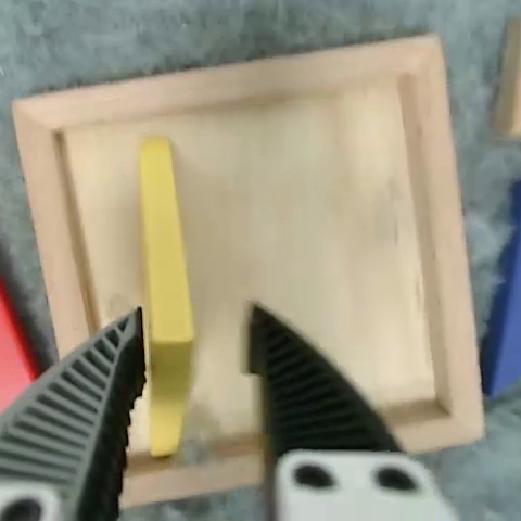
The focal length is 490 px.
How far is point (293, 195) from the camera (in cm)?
12.2
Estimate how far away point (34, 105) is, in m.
0.114
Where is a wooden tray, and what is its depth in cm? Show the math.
Position in the image: (232, 83)
Opposite edges: (50, 306), (465, 241)
Span in the image = sqrt((465 - 50)^2 + (306 - 241)^2) = 420 px
Real span ≈ 10.4 cm
Distance from the camera = focal length * real span / span in the image = 490 * 10.4 / 420 = 12.1 cm
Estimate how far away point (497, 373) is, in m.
0.133
